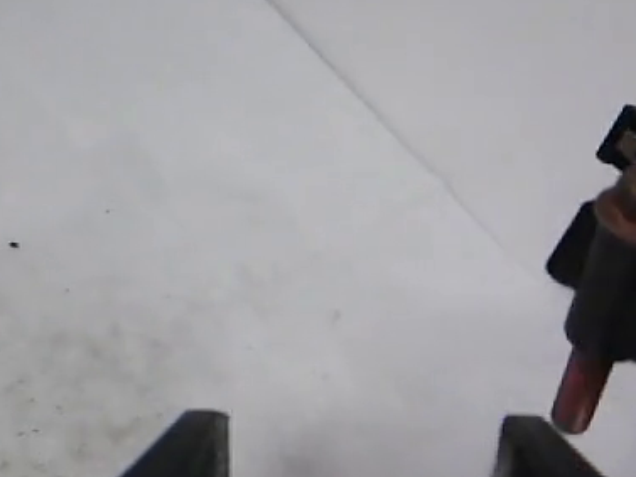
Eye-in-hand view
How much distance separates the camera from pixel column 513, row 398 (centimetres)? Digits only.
59.5
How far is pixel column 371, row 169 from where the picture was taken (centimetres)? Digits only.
72.7
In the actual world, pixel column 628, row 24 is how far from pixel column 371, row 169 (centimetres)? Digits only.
24.0
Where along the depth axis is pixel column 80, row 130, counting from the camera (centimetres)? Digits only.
51.2
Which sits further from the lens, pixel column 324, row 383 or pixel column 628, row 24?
pixel column 628, row 24
